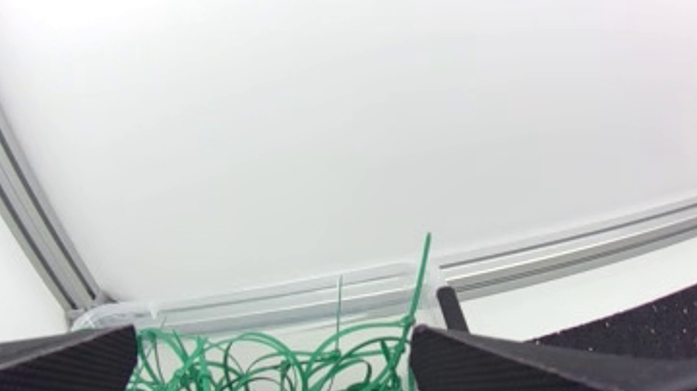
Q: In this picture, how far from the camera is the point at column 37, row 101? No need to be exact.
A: 0.35 m
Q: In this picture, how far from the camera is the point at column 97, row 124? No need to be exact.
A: 0.38 m
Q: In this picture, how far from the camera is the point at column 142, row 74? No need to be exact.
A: 0.36 m
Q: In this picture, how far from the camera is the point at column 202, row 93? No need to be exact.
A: 0.38 m
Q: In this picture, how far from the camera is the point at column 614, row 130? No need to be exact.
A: 0.44 m
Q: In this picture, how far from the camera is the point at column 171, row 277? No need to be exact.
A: 0.49 m
